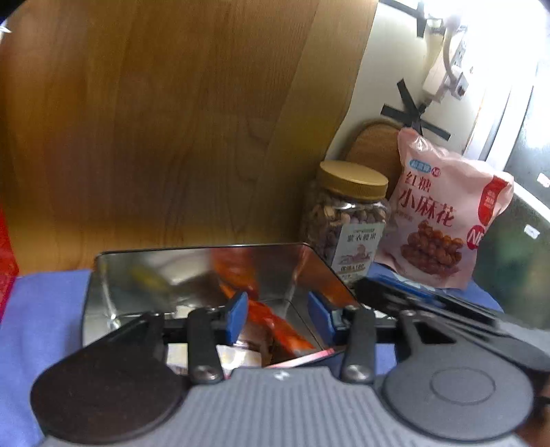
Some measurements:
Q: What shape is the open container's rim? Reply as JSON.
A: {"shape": "rectangular"}
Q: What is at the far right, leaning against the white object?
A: It is a pink and white bag with pictures of round brown-red food on it.
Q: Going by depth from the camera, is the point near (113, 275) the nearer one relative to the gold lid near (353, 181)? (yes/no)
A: Yes.
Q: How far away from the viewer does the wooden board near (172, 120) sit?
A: 22.7 centimeters.
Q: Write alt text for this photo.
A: A gripper with blue fingertips is in front of an open box, with a jar and a pink bag behind it.
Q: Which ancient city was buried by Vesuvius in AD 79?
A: Pompeii was buried when Mount Vesuvius erupted in AD 79.
